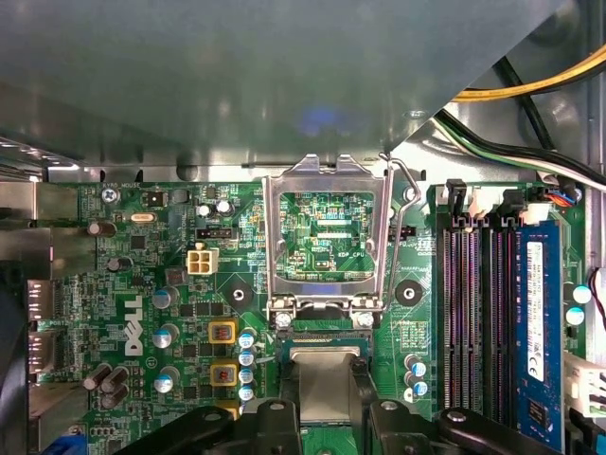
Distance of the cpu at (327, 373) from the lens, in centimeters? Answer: 15.7 cm.
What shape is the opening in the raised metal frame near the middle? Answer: It is roughly rectangular.
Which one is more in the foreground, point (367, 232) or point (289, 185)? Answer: Going with point (289, 185).
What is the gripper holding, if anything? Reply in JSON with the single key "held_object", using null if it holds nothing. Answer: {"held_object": "CPU"}
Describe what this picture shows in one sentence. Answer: A black gripper holds a processor over a green Dell motherboard inside a metal computer case, near an open CPU socket and a row of memory slots.
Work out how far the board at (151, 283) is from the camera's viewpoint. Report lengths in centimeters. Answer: About 16.4 cm from the camera.
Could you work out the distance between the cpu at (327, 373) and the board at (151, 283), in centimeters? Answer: Somewhere around 8.5 cm.
